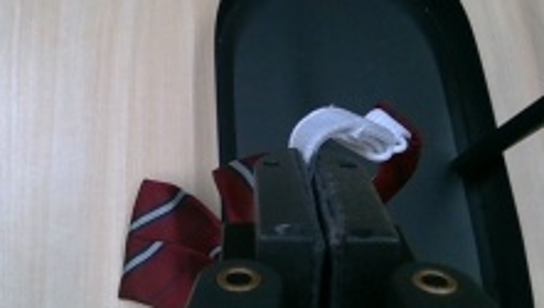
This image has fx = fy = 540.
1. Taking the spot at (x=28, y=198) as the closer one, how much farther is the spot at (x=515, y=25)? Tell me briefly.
Estimated 3.2 in.
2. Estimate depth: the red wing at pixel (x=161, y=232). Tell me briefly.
10.9 in.
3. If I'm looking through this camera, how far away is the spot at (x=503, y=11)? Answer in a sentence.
I'd say 14.4 in.
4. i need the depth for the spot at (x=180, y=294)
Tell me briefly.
Around 10.6 in.
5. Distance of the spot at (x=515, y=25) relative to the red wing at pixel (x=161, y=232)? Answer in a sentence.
My estimate is 10.6 in.
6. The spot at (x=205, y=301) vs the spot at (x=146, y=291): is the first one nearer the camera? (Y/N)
Y
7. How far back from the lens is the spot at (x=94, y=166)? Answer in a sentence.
The spot at (x=94, y=166) sits about 11.6 in away.
